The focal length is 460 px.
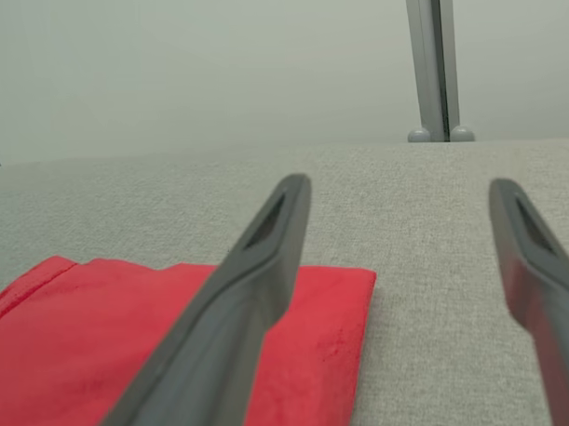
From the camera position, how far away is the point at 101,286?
0.994 feet

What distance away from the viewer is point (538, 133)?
0.65 m

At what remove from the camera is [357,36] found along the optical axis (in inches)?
27.01

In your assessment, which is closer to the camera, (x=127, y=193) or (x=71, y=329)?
(x=71, y=329)

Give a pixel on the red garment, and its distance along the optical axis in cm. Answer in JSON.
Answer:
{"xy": [83, 366], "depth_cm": 24.5}

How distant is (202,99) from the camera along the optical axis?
876 mm

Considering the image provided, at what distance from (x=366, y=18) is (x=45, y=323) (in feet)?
1.89

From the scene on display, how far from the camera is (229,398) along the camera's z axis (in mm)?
72

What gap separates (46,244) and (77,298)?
0.17m

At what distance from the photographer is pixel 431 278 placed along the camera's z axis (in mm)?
274

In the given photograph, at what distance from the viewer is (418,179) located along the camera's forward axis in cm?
37.8

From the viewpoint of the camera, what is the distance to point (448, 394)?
0.21m

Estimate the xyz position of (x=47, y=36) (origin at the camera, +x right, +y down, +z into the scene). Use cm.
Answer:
(-42.9, -32.9, 93.7)

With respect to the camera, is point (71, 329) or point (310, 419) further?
point (71, 329)

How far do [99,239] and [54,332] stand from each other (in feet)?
0.53

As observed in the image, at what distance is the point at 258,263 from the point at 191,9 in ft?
2.59

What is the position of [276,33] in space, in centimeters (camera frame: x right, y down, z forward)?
(-1.5, -29.1, 74.0)

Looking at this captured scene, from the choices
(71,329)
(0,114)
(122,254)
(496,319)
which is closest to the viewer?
(496,319)
